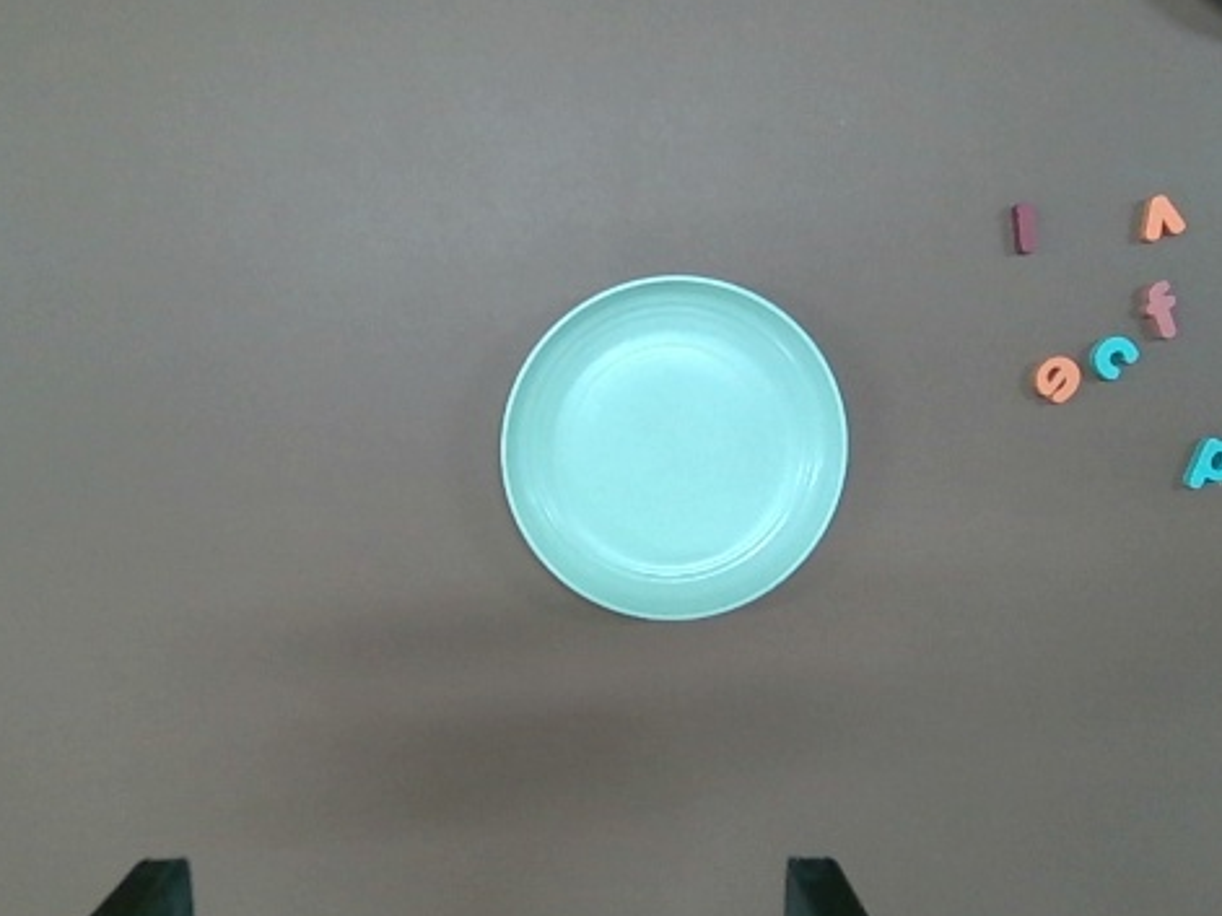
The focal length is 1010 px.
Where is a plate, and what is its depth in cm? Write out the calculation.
Location: (678, 421)
Opposite edges: (502, 447), (847, 447)
Size in the image = 847 - 502 = 345 px
True size ≈ 19.7 cm
Depth = focal length * true size / size in the image = 1010 * 19.7 / 345 = 57.7 cm
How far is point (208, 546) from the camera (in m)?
0.605
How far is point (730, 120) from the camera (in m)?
0.570
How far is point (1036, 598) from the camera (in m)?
0.610
